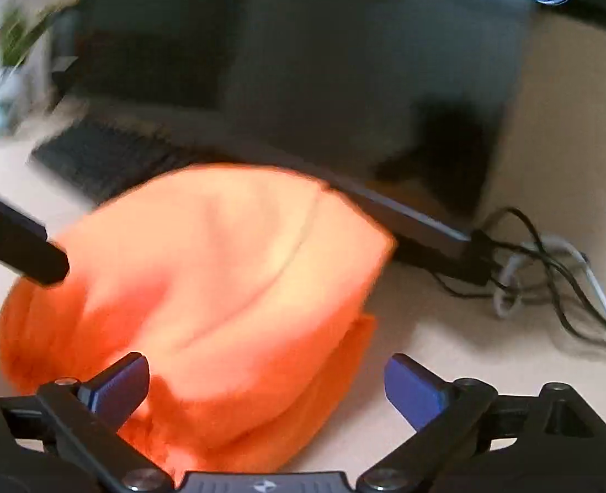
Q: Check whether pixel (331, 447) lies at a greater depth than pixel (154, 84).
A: no
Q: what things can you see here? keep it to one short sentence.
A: an orange cloth, a monitor, a keyboard, some cables, a bit of a plant and the gripper's jaws.
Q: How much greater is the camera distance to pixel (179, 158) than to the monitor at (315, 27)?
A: 13.1 cm
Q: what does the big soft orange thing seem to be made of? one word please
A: fabric
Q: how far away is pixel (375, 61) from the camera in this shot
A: 27.1 cm
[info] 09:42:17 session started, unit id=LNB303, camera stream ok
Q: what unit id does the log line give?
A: it's LNB303
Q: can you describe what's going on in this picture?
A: a robot gripper with its jaws open is next to a bright orange piece of fabric on a pale desk. behind it there's a dark screen with a black keyboard in front, and some tangled cables lie off to the right. part of a plant shows in the top left corner.
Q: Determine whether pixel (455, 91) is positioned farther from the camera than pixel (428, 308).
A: no
